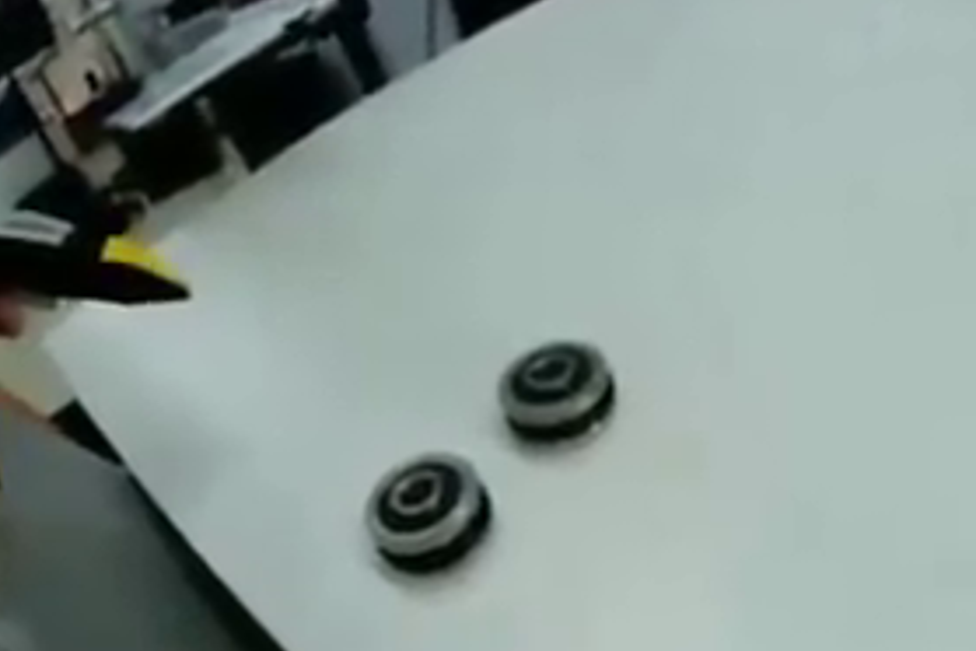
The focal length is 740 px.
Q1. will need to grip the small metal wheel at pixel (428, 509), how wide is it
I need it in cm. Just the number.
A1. 4.2

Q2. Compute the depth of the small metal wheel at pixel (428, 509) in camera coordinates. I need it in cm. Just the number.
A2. 24.0

